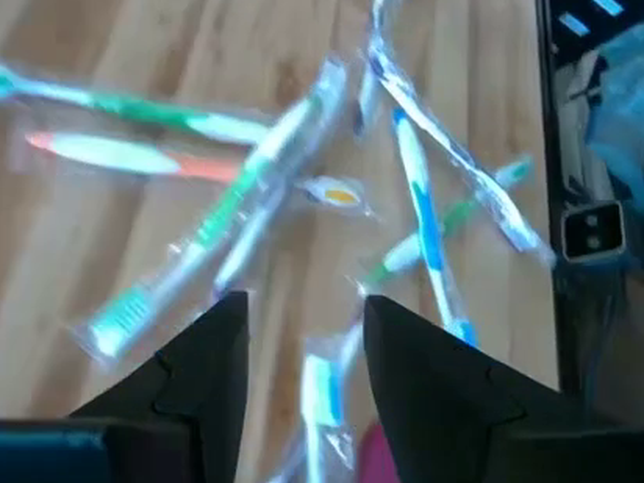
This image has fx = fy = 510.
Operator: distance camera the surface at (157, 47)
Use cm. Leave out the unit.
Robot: 27.4
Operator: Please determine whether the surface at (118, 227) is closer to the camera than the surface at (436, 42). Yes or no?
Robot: yes
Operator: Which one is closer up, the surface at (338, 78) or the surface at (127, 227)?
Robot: surface at (127, 227)
